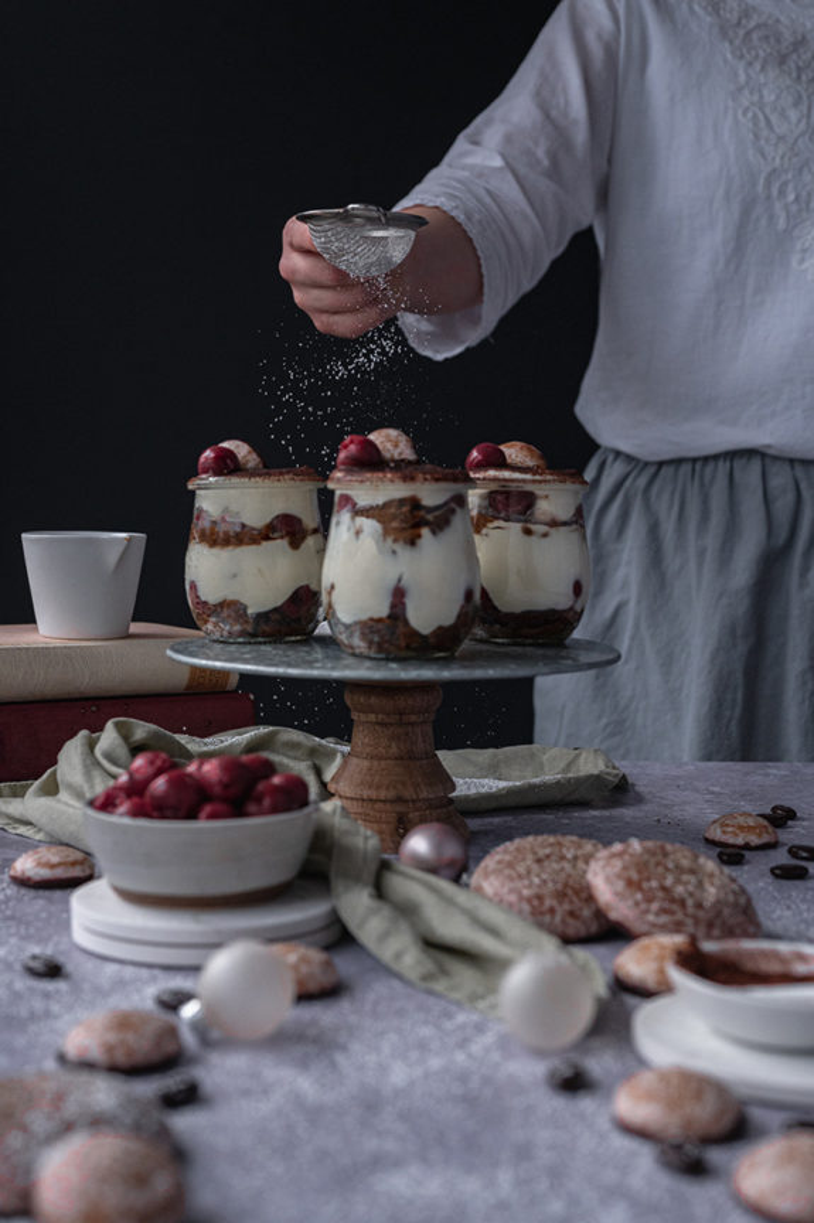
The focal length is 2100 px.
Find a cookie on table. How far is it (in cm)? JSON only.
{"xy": [670, 892], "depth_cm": 108.1}
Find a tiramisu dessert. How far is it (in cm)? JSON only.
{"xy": [397, 551], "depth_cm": 124.1}
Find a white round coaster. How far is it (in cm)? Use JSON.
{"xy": [196, 923], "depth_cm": 105.4}
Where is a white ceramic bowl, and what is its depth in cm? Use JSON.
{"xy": [200, 854], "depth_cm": 104.8}
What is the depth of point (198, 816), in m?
1.067
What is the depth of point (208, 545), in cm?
135.7
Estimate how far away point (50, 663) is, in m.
1.491
